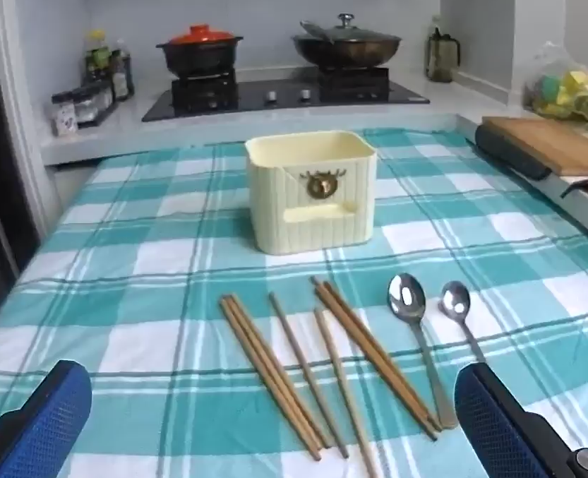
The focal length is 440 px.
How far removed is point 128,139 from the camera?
93.6 cm

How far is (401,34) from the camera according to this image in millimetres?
1430

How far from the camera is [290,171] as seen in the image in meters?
0.52

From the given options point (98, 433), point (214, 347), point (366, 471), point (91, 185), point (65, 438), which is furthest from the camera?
point (91, 185)

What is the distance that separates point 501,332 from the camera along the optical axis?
1.388 feet

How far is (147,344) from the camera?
1.404ft

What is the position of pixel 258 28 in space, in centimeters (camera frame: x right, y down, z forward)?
(-11.7, -72.3, 137.4)

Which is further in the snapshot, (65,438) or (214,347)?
(214,347)

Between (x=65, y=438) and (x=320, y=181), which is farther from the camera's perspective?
(x=320, y=181)

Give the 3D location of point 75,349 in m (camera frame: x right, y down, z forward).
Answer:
(-0.232, 0.119, 0.414)

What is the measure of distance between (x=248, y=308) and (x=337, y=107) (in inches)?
27.57

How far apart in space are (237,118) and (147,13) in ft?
2.22

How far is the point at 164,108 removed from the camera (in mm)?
1110

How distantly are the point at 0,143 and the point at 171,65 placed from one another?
20.46 inches

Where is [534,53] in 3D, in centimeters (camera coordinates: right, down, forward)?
(68.7, -52.2, 101.8)

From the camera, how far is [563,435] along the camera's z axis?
0.30 m

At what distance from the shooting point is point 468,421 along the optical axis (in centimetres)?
10.1

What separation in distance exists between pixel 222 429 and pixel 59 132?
909 millimetres

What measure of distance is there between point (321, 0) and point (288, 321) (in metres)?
1.27

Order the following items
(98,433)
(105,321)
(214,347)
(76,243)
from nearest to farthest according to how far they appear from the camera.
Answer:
(98,433)
(214,347)
(105,321)
(76,243)

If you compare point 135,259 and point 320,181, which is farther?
point 135,259

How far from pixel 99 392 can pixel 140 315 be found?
119 mm

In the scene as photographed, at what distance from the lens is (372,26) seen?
1.41 m
